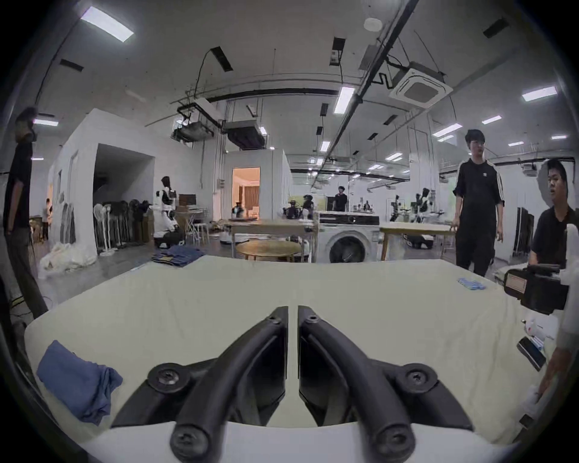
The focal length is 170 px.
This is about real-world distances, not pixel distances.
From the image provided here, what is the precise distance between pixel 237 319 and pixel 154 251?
3.58 m

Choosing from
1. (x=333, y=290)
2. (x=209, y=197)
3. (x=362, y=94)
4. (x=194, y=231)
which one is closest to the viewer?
(x=333, y=290)

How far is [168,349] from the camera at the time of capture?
266mm

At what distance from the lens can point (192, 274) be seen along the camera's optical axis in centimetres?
70.9

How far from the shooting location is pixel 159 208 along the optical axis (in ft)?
9.49

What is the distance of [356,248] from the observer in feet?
5.01

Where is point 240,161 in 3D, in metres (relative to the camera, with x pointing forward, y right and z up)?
(6.163, -1.905, 2.769)

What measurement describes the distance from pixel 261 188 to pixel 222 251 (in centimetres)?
368.2

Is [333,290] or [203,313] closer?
[203,313]

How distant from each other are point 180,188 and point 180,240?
2.58 metres

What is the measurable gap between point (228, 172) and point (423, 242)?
6.88m

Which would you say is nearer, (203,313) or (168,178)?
(203,313)

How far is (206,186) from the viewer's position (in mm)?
5588

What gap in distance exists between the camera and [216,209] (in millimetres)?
5906

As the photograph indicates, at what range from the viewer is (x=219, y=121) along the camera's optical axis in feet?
15.97

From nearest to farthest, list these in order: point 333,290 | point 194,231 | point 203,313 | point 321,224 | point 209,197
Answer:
point 203,313 → point 333,290 → point 321,224 → point 194,231 → point 209,197

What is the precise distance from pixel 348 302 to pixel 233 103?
7.36m

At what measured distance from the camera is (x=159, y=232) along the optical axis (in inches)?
118.30

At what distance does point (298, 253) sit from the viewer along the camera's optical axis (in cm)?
192.8

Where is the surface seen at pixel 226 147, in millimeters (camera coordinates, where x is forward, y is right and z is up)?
(6225, -2623, 3500)

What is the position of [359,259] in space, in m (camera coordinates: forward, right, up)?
(1.545, 0.665, -0.261)

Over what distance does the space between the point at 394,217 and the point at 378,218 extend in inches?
220.31
